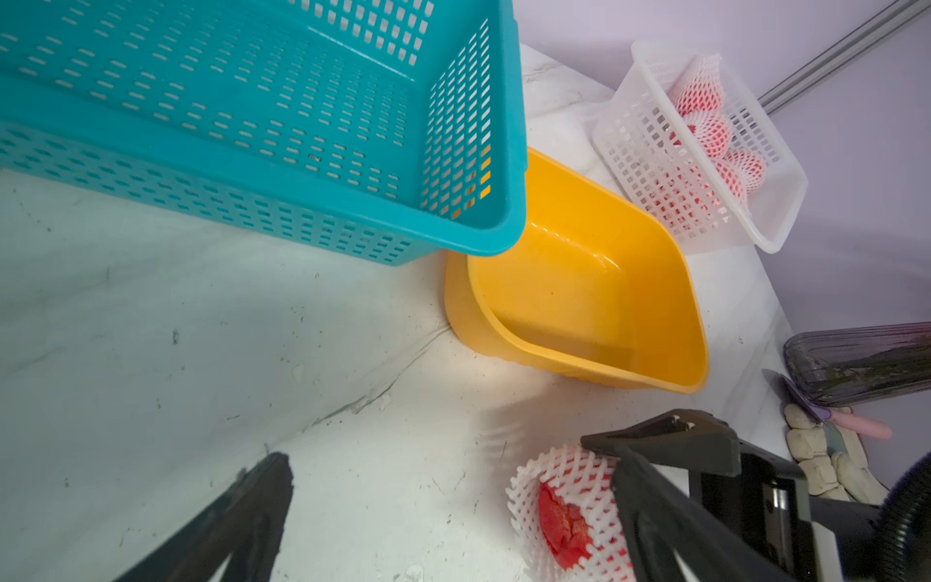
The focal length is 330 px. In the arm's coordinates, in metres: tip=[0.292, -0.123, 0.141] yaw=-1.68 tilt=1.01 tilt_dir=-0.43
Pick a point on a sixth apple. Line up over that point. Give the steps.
Sixth apple: at (564, 520)
Going straight down, the gripper lands at: (363, 467)
Error right in the picture ~ 0.100 m
Error up in the picture ~ -0.025 m
Picture right, in the arm's axes = (cos(yaw), sin(yaw)) = (cos(-1.68), sin(-1.68)) = (-0.109, -0.994)
Picture up, in the arm's axes = (-sin(yaw), cos(yaw)) = (0.994, -0.109)
Move = error right * picture right + error up * picture up = 0.100 * (-0.109, -0.994) + (-0.025) * (0.994, -0.109) = (-0.036, -0.097) m
Target = tip + move = (0.292, -0.123) + (-0.036, -0.097) = (0.256, -0.220) m
Distance to move = sqrt((-0.036)**2 + (-0.097)**2) = 0.103 m
Lined up already (within 0.02 m)? 0.103 >= 0.02, so no
